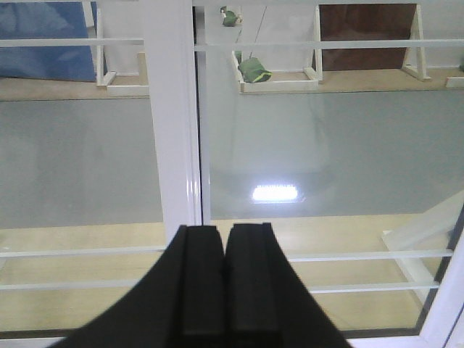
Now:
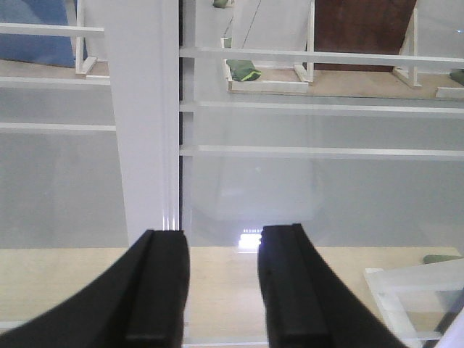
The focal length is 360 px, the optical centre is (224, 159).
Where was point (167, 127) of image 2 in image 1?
[183, 16]
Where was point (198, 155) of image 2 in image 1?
[210, 47]
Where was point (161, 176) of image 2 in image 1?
[180, 67]
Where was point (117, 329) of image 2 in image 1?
on the gripper
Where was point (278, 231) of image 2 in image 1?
on the gripper
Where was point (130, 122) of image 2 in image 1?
[152, 12]
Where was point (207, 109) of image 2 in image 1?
[216, 0]
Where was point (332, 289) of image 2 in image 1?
on the gripper
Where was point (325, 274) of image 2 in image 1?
on the gripper
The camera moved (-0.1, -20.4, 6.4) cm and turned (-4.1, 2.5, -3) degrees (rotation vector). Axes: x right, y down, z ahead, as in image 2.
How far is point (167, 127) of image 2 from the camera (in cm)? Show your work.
Same point in image 1: (183, 16)
Lens distortion: small
Corrected for the turn = (183, 16) rotated by (4.1, -2.5, 3) degrees = (174, -18)
Shift in y = -18 - 127 = -145 px
Pixels from centre = -18 - 159 = -177 px
Depth = (focal length × move down - pixels from centre × move ahead) / shift = (360 × (-20.4) - (-177) × 6.4) / (-145) = (-7344 - (-1132.8)) / (-145) = -6211.2 / (-145) = 42.8 cm
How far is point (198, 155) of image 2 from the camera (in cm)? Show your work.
Same point in image 1: (210, 47)
Lens distortion: small
Corrected for the turn = (210, 47) rotated by (4.1, -2.5, 3) degrees = (200, 17)
Shift in y = 17 - 155 = -138 px
Pixels from centre = 17 - 159 = -142 px
Depth = (focal length × move down - pixels from centre × move ahead) / shift = (360 × (-20.4) - (-142) × 6.4) / (-138) = (-7344 - (-908.8)) / (-138) = -6435.2 / (-138) = 46.6 cm
